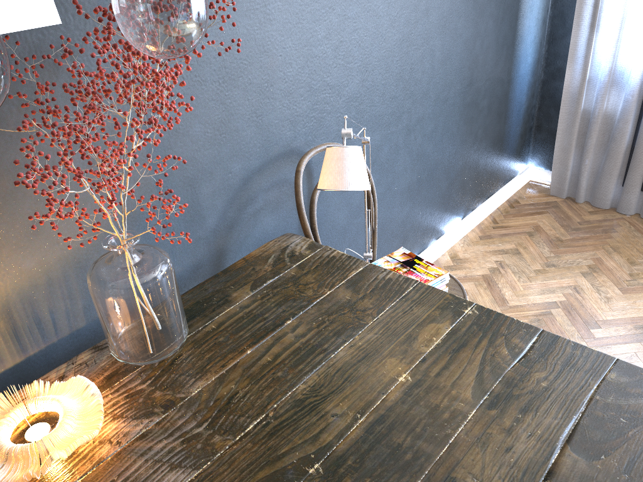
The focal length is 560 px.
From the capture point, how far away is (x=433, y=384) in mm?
1145

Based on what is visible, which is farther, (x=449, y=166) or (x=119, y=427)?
(x=449, y=166)

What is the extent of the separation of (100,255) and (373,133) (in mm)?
1165

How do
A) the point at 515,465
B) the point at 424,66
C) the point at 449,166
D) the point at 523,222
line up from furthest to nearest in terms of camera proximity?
the point at 523,222 > the point at 449,166 > the point at 424,66 > the point at 515,465

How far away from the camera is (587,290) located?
2555 mm

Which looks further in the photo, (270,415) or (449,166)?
(449,166)

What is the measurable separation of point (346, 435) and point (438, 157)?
183 cm

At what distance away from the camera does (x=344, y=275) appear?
1505 mm

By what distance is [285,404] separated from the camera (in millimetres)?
1124

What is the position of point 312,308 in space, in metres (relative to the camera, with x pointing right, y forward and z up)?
(-0.02, 1.39, -0.15)

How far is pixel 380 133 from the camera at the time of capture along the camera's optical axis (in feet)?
7.21

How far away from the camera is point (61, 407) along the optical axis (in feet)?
3.55

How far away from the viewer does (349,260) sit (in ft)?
5.13

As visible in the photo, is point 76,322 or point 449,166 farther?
point 449,166

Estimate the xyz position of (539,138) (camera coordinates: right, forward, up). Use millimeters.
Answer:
(1347, 3446, 691)

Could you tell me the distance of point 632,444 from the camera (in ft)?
3.25

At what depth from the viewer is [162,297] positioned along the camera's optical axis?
3.86 ft

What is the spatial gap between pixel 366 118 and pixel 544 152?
1.83 m

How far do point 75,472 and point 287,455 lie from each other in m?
0.39

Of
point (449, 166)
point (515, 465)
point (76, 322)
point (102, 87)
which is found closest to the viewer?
point (515, 465)

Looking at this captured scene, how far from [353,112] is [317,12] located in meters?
0.40

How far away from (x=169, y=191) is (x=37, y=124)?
11.0 inches

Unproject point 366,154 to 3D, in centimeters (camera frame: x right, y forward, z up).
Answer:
(17, 217, 37)
